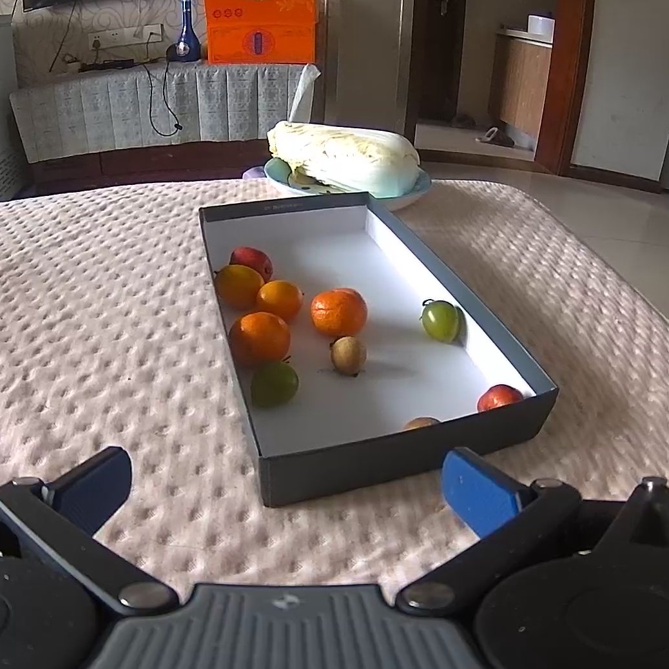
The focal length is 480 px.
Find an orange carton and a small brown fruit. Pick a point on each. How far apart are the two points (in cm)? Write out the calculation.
Orange carton: pixel (260, 17), depth ≈ 147.3 cm
Small brown fruit: pixel (347, 355), depth ≈ 30.8 cm
Difference in the image plane ≈ 119.5 cm
Depth difference = 147.3 − 30.8 = 116.5 cm
Straight-line distance = √(difference in the image plane² + depth difference²) = √(119.5² + 116.5²) = 166.9 cm
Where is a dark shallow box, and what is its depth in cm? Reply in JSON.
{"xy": [496, 329], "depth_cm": 30.2}
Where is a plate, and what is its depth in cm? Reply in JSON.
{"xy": [412, 194], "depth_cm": 51.9}
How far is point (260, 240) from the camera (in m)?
0.467
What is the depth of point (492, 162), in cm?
245.8
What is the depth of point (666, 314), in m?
1.342
